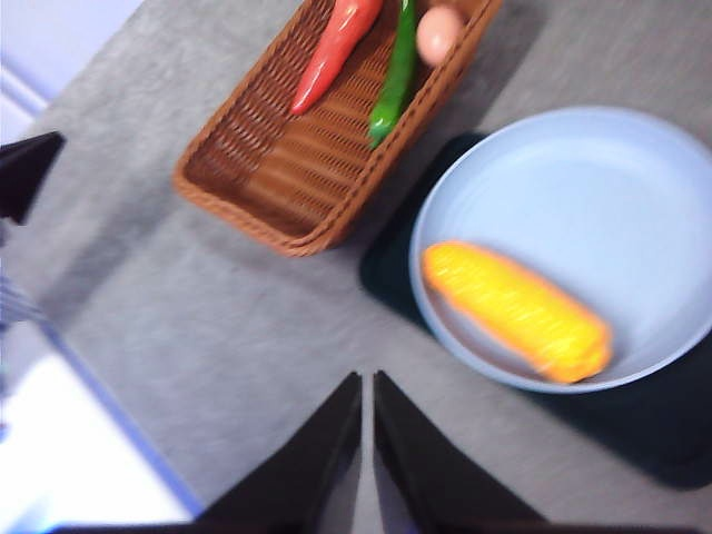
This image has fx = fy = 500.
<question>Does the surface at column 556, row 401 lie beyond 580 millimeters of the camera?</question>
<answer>no</answer>
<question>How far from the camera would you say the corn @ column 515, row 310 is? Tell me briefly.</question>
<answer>299 millimeters.</answer>
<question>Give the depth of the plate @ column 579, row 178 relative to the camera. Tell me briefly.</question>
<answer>About 362 millimeters.</answer>
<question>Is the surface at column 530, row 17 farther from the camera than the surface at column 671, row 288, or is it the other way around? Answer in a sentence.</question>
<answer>The surface at column 530, row 17 sits farther back.</answer>
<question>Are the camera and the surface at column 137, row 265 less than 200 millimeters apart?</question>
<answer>no</answer>
